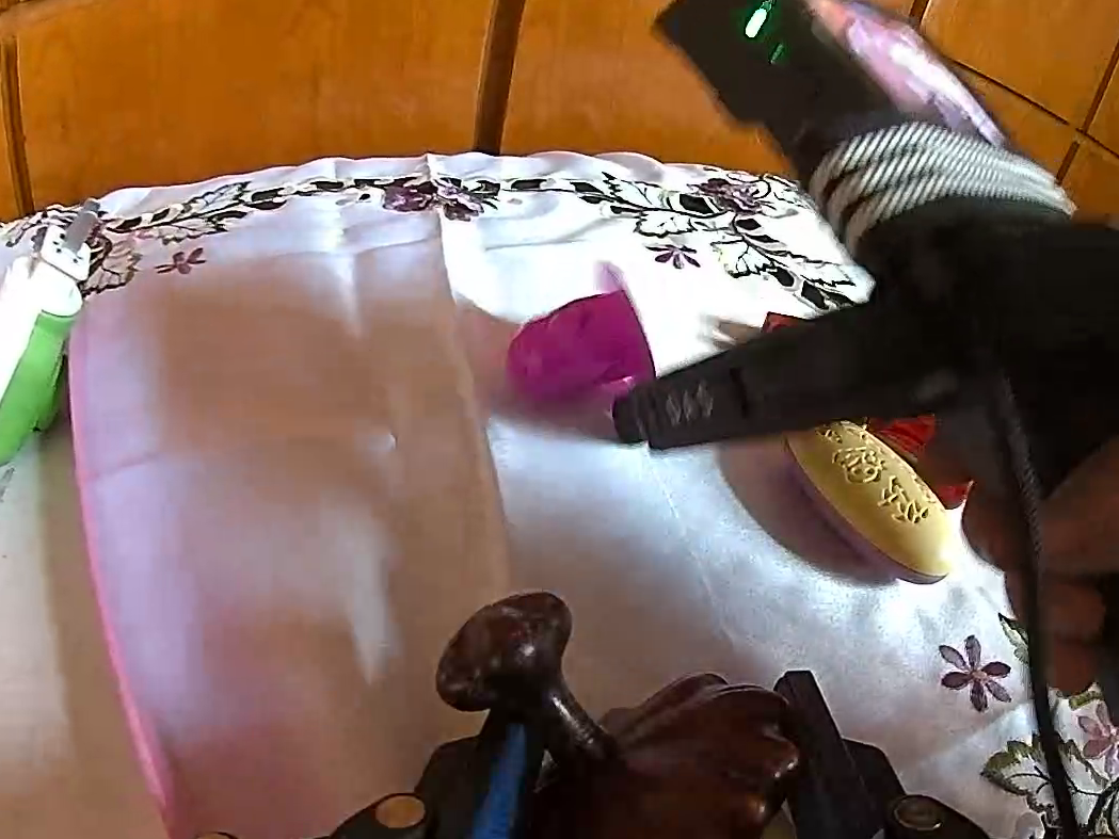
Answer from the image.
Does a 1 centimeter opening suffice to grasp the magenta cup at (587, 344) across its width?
No.
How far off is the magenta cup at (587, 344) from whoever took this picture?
211 millimeters.
